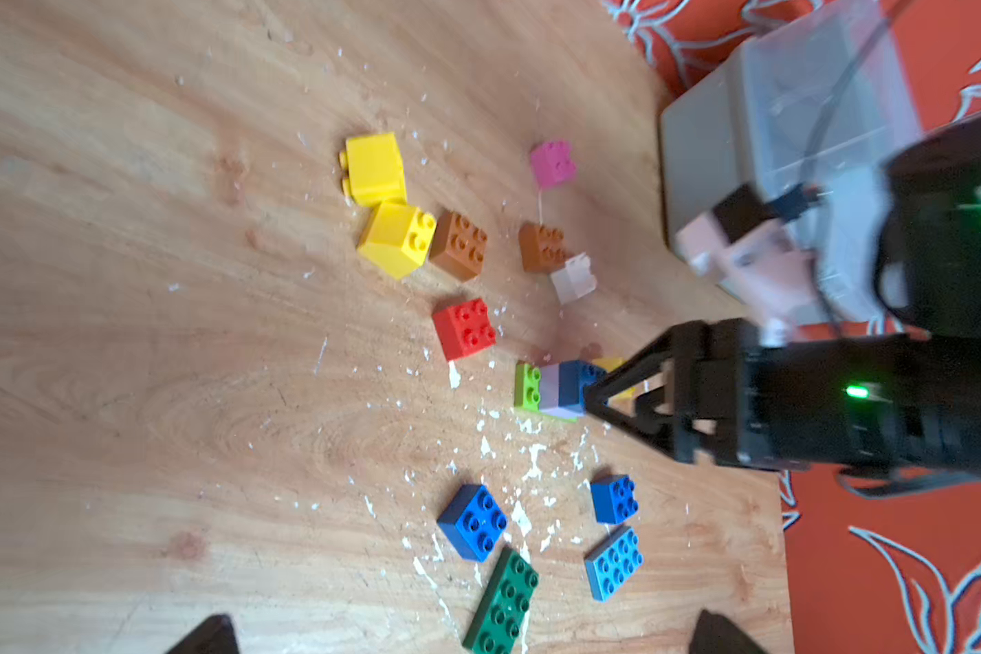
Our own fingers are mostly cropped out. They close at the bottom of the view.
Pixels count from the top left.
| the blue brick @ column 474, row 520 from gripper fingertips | 19 cm |
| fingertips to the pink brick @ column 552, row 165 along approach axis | 37 cm |
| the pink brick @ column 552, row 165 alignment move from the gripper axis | right 8 cm, up 6 cm |
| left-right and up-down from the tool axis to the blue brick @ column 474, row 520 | right 1 cm, down 11 cm |
